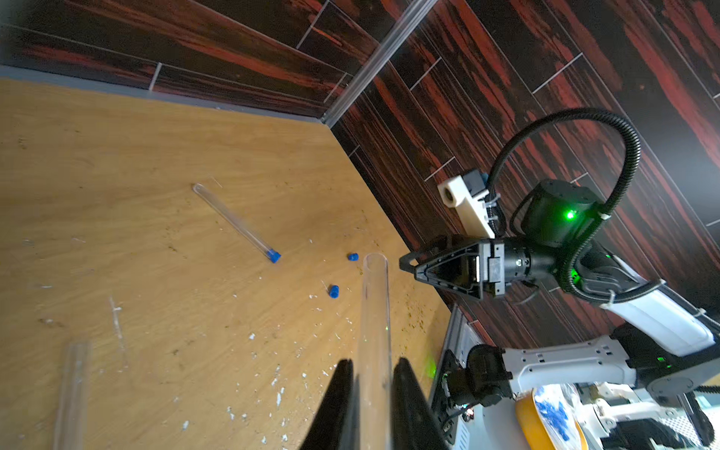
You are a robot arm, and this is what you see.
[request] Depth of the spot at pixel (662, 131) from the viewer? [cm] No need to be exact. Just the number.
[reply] 52
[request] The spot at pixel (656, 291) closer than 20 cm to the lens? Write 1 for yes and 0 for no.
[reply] 0
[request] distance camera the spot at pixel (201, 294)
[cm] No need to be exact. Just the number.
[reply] 33
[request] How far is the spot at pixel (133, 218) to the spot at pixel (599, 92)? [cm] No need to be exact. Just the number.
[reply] 89
